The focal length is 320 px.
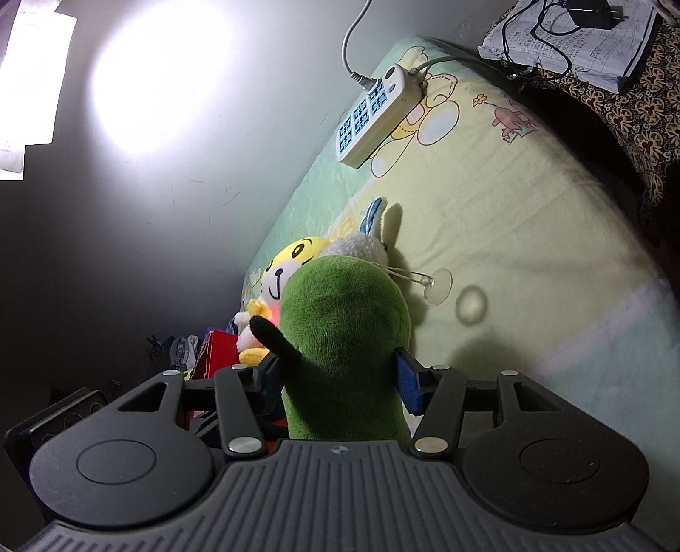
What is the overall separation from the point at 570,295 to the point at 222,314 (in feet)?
3.624

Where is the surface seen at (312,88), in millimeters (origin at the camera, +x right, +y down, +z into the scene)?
(-57, -366, 539)

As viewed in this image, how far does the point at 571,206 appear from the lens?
165 millimetres

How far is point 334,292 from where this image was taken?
135mm

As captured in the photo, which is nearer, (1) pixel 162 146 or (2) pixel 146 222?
(1) pixel 162 146

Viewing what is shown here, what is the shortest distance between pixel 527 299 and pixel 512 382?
129mm

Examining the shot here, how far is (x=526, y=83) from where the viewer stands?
37.0cm

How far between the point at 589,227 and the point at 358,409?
172mm

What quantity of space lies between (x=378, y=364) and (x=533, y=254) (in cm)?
14.0

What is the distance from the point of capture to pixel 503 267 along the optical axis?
0.677 feet

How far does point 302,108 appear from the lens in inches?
22.43

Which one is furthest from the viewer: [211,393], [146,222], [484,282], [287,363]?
[146,222]

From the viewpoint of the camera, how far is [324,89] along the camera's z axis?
0.542 metres

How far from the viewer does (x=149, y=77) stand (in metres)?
0.454

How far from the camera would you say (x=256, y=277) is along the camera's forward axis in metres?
0.788

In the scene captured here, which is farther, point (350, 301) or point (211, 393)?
point (350, 301)

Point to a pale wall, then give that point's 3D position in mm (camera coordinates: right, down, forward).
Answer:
[140,238], at (-579, -109, 779)

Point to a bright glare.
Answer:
[157, 77]

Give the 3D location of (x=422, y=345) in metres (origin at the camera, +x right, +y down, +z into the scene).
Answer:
(0.068, 0.058, 0.256)

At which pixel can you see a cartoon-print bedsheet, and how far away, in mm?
(531, 238), 190 mm
